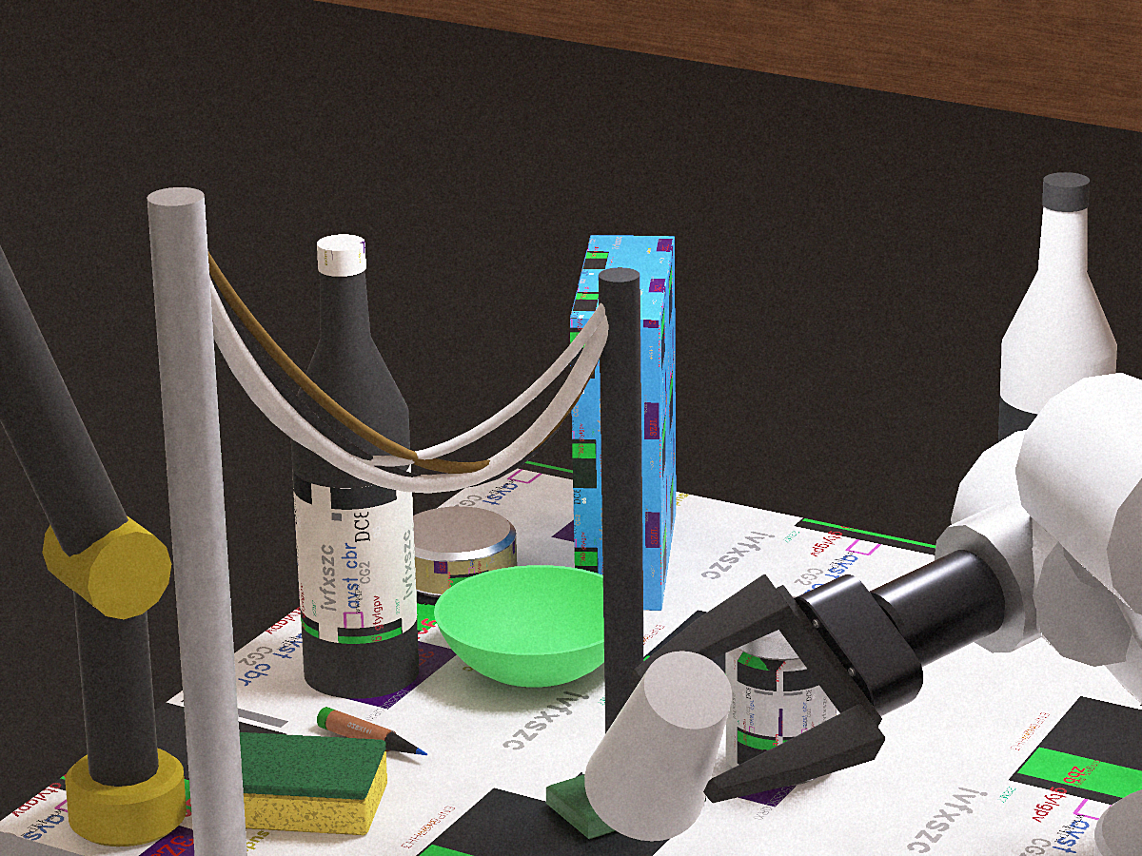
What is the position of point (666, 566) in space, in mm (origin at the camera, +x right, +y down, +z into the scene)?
(67, 96, 2275)

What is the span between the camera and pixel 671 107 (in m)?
5.993

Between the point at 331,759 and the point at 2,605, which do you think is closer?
the point at 331,759

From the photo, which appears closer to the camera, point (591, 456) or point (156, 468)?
point (591, 456)

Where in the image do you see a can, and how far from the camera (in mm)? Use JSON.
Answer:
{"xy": [460, 546], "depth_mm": 2251}

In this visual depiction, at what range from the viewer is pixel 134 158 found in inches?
227.26

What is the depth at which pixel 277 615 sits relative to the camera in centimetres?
408.6

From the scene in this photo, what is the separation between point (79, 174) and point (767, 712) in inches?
153.10

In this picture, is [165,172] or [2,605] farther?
[165,172]

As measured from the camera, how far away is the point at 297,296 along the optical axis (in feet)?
16.811

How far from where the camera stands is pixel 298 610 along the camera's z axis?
7.361ft

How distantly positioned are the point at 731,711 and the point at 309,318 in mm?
3093

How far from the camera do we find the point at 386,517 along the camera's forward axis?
2.080m

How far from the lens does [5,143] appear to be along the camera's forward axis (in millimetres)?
5866

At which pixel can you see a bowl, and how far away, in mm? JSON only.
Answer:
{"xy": [526, 623], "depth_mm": 2195}

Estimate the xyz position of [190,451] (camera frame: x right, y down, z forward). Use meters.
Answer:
(-0.201, 0.012, 1.732)

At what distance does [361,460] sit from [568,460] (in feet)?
8.907

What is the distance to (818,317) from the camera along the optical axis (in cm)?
500.0

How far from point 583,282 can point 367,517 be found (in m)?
0.250
